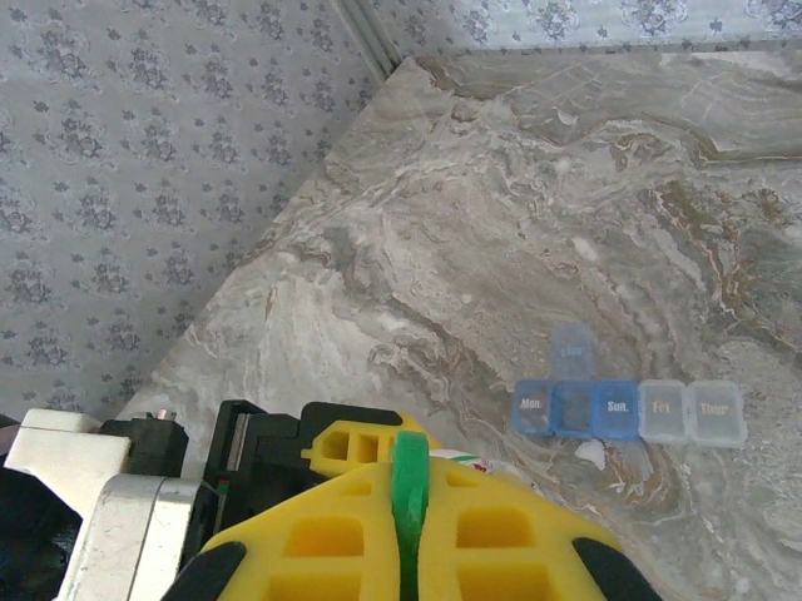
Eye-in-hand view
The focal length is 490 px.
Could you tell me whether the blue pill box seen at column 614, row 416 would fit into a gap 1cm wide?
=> Nope.
